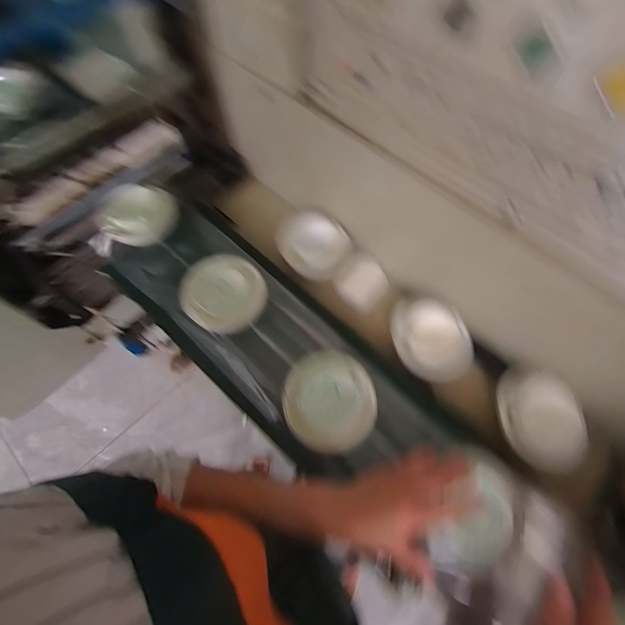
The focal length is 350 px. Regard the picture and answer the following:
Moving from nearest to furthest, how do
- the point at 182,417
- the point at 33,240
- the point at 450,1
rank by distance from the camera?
the point at 450,1 → the point at 33,240 → the point at 182,417

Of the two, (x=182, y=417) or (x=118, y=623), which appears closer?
(x=118, y=623)

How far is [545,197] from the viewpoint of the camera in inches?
14.17

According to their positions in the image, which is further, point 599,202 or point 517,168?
point 517,168

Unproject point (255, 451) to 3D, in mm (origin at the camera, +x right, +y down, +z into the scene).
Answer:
(-201, 487, 1245)

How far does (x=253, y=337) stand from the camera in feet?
1.85

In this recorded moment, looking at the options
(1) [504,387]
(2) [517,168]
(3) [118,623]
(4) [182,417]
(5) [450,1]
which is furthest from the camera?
(4) [182,417]

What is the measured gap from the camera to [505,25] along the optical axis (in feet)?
0.99

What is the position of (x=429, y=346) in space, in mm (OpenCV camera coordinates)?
(174, 51, 529)

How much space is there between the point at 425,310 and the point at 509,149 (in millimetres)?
243

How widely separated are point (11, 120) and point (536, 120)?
3.059ft

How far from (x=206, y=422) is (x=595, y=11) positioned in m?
1.35

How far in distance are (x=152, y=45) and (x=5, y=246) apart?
1.275 feet

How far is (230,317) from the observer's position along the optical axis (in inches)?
19.65

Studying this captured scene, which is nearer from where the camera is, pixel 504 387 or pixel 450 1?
pixel 450 1

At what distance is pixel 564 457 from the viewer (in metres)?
0.47

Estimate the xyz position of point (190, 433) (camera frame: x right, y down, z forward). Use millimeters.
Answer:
(-441, 438, 1282)

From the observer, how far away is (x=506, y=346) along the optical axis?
0.56 m

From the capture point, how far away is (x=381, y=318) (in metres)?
0.60

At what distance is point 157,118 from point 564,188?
1.984 feet

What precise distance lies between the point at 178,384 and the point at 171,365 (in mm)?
80

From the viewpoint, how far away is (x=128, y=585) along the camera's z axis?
0.20 meters

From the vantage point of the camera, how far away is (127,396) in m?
1.33
